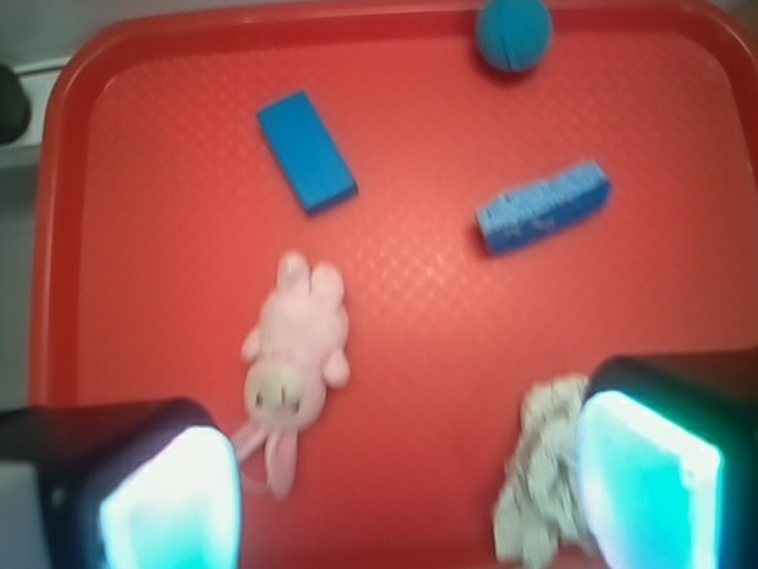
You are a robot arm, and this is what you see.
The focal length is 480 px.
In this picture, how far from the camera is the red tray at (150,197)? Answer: 25.0 centimeters or so.
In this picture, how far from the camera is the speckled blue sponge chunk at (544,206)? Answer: 22.9 centimeters or so.
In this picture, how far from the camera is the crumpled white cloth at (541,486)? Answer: 20.5 centimeters or so.
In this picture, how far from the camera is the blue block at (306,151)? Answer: 24.1 centimeters or so.
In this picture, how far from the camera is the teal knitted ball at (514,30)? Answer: 24.8 centimeters or so.
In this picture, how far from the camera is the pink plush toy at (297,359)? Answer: 20.9 centimeters or so.
